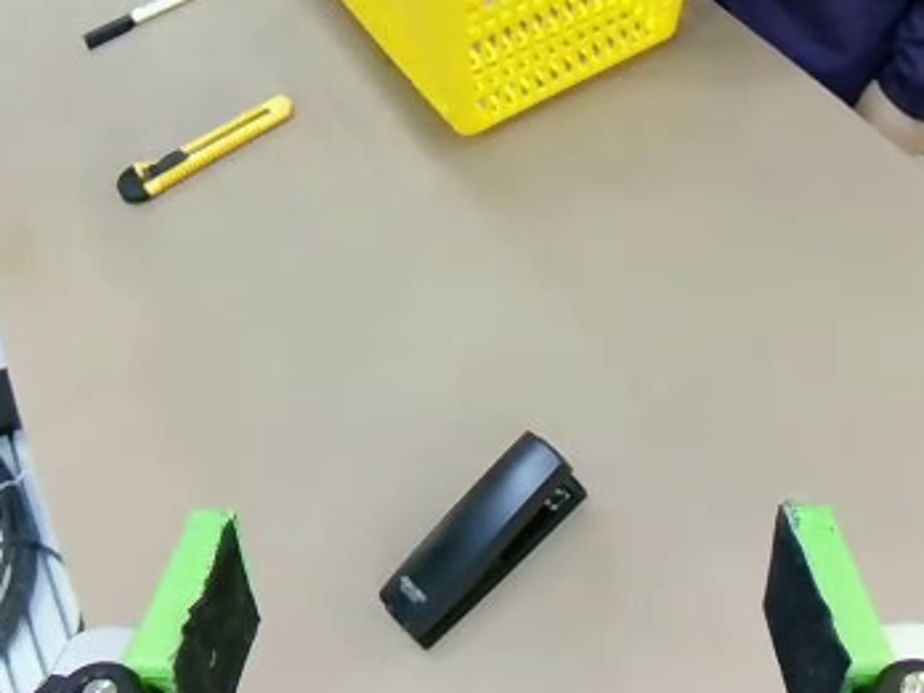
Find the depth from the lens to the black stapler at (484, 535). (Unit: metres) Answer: 0.446 m, roughly.
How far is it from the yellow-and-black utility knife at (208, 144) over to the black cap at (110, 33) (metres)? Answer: 0.215 m
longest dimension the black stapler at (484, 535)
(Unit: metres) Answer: I'd guess 0.114 m.
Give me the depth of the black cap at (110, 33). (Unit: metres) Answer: The black cap at (110, 33) sits about 0.814 m away.
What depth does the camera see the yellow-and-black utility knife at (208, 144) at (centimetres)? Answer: Roughly 69.3 cm.
